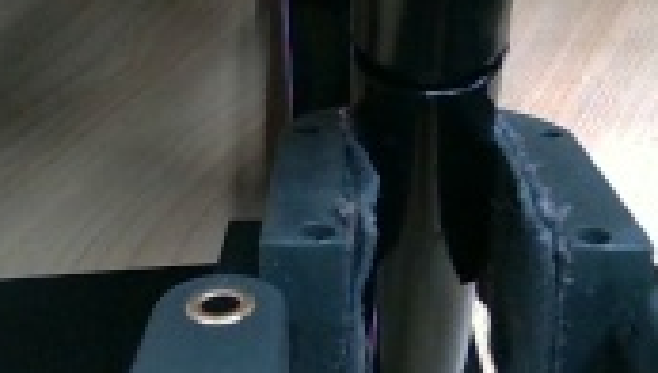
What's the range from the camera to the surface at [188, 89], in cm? 19.8 cm
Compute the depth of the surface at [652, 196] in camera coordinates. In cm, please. 17.2 cm
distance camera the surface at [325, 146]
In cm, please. 9.3 cm
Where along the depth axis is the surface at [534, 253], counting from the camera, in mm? 81 mm
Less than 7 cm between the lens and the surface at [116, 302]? No
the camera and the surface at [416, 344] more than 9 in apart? No
